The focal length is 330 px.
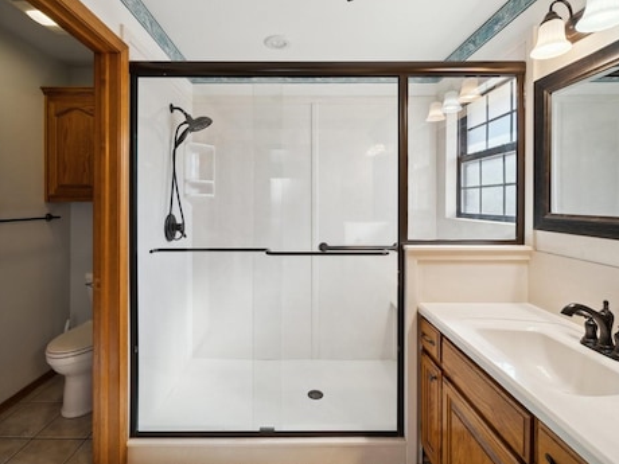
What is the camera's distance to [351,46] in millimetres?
2267

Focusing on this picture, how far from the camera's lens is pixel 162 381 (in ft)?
6.70

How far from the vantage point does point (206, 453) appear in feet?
5.94

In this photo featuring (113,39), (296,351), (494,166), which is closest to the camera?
(113,39)

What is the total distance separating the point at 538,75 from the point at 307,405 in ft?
7.16

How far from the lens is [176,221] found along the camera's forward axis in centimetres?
207

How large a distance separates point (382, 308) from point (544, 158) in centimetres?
117

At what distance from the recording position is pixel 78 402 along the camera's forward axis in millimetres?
2192

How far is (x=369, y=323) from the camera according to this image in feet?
7.33

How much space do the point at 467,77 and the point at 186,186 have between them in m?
1.76

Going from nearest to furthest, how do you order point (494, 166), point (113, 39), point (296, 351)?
point (113, 39) → point (494, 166) → point (296, 351)

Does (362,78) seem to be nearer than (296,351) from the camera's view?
Yes

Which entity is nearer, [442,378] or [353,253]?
[442,378]

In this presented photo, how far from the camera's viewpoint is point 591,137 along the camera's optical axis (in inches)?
54.0

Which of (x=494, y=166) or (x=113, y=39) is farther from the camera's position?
(x=494, y=166)

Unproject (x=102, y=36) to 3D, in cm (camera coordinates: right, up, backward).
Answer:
(-95, 90, -144)

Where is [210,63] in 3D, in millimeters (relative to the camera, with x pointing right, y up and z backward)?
(-531, 904, -1700)

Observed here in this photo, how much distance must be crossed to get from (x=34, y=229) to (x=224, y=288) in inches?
62.4

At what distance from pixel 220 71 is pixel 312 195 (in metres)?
0.88

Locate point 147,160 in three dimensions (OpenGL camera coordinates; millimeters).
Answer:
(-931, 415, -1847)

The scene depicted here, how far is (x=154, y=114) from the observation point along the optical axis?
6.10 ft

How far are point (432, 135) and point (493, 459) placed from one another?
1463 millimetres

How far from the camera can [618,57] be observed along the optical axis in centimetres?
122
